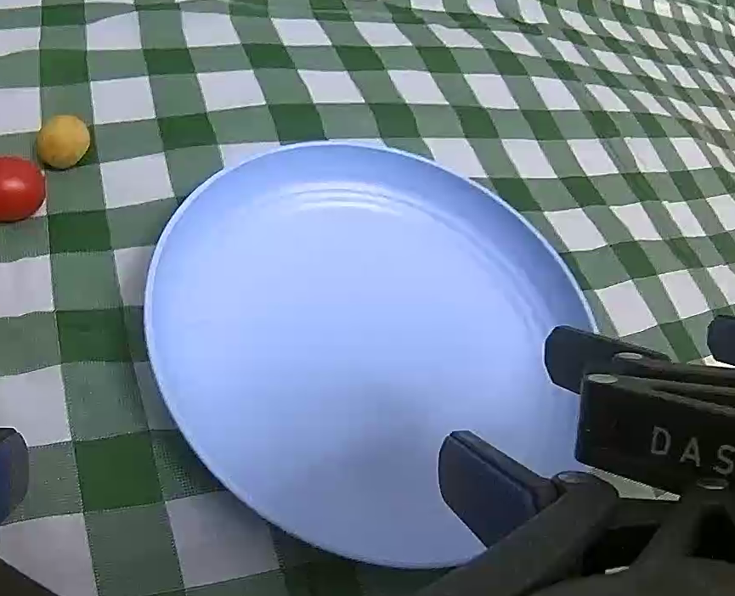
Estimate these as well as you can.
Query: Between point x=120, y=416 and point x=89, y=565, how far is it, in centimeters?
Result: 5.6 centimeters.
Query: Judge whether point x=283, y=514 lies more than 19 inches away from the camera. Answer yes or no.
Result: No.
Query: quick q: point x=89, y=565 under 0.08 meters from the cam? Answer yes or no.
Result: No.
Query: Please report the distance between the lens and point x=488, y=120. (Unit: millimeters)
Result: 400 millimeters.
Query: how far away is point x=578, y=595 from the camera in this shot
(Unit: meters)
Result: 0.066 meters.
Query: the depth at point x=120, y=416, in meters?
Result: 0.213 meters.
